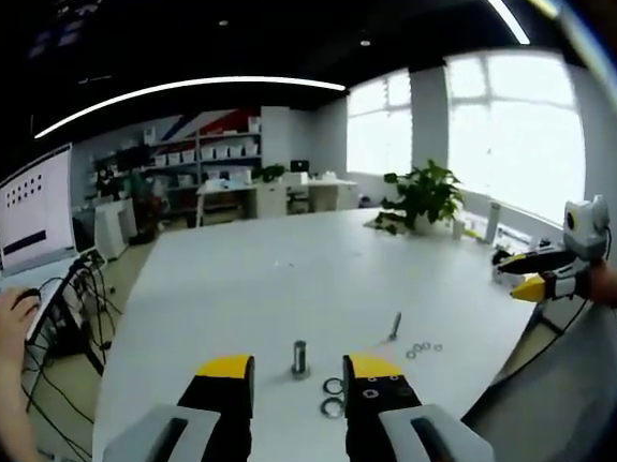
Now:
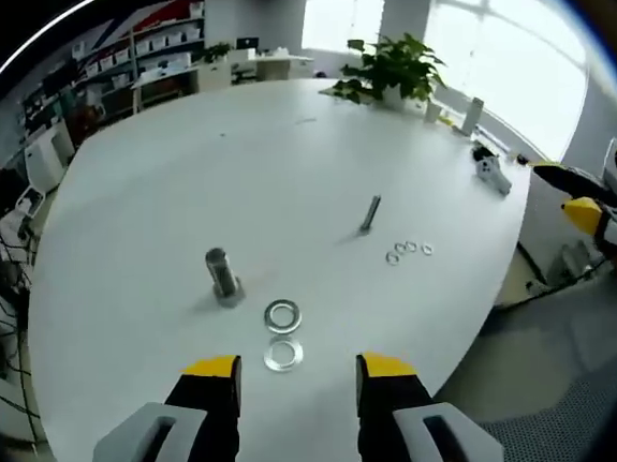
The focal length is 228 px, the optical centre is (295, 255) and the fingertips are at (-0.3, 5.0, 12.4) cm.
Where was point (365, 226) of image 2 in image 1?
[392, 335]
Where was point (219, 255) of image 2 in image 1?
[302, 344]
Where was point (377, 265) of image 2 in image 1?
[399, 359]
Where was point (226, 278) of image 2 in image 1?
[303, 360]
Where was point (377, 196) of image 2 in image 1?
[399, 312]
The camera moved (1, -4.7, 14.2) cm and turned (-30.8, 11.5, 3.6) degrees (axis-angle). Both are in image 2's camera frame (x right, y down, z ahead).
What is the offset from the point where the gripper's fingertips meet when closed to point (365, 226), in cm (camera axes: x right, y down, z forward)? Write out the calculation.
Match in image 1: (392, 335)
Lens distortion: too large to triangulate
Depth ≈ 29.0 cm
Right of the camera ≈ 9.2 cm
Down from the camera ≈ -3.9 cm
From the fingertips = (right, down, depth) - fingertips = (9.2, -3.9, 29.0) - (-0.3, 5.0, 12.4) = (9.5, -8.9, 16.6) cm
Between the fingers? no
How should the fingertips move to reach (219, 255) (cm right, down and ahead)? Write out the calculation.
Match in image 1: (302, 344)
Lens distortion: too large to triangulate
Depth ≈ 18.1 cm
Right of the camera ≈ -6.3 cm
Down from the camera ≈ 0.0 cm
From the fingertips = (right, down, depth) - fingertips = (-6.3, 0.0, 18.1) - (-0.3, 5.0, 12.4) = (-6.0, -5.0, 5.7) cm
Between the fingers? no
